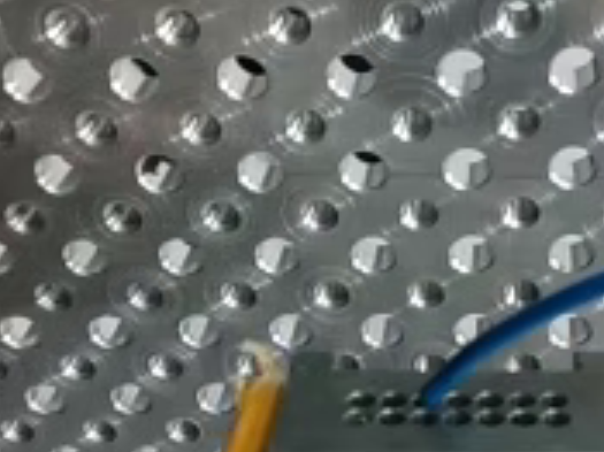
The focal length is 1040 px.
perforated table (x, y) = (53, 170)
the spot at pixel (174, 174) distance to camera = 21.0 cm
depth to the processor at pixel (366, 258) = no processor visible
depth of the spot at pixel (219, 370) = 23.6 cm
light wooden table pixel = not in view
